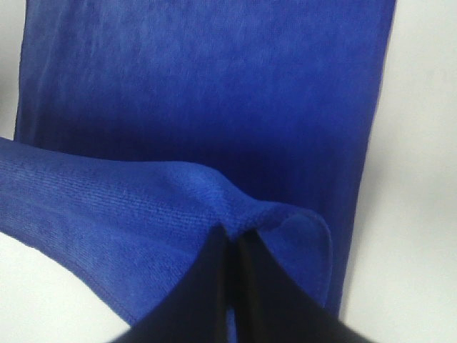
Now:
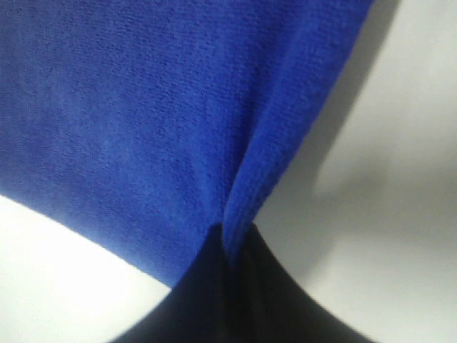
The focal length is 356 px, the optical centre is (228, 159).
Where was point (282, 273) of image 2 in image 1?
on the gripper
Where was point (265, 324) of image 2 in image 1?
on the gripper
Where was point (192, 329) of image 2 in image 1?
on the gripper
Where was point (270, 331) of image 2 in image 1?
on the gripper
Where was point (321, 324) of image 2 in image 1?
on the gripper
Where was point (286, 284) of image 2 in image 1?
on the gripper
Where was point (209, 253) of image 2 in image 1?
on the gripper
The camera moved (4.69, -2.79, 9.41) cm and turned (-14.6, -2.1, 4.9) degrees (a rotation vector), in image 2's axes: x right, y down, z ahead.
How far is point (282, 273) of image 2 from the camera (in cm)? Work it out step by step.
In image 1: it moves with the camera, so can't triangulate
Depth by eye: about 8.7 cm
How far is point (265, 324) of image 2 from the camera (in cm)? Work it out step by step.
In image 1: it moves with the camera, so can't triangulate
Depth by eye: about 6.5 cm
